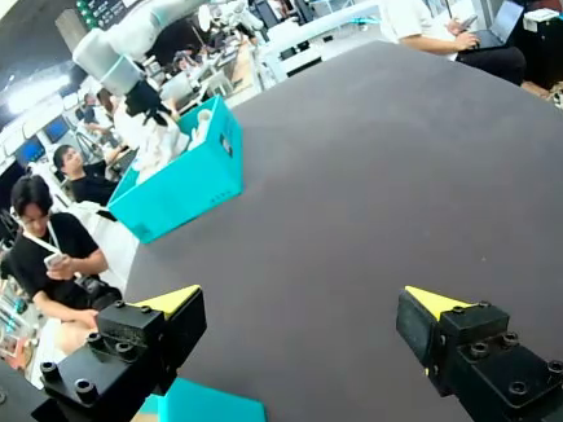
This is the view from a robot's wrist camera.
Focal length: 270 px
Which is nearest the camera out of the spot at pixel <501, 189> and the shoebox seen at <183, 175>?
the spot at pixel <501, 189>
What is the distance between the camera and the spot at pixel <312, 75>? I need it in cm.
92.2 cm
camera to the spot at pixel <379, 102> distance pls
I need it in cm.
56.9 cm
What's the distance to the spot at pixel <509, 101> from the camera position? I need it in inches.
14.2 in
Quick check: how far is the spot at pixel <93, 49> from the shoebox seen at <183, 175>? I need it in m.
0.404 m
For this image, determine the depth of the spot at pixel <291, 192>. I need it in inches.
19.5 in
